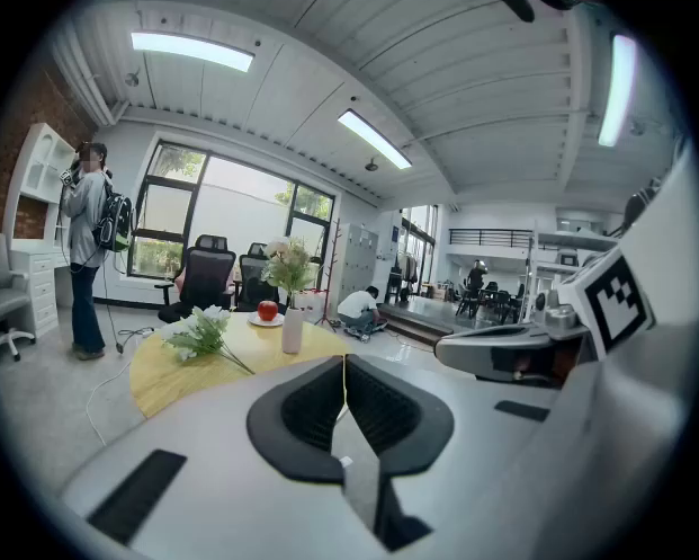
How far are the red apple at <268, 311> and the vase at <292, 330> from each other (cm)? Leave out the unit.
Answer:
21.8
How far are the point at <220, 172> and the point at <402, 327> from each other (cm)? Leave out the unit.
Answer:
404.7
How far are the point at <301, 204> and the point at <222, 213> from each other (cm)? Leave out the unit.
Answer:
147.7
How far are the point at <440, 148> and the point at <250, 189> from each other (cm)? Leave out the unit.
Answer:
307.7
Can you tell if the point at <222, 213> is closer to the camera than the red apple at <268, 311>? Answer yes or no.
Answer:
no
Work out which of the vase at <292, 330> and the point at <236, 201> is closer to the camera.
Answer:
vase at <292, 330>
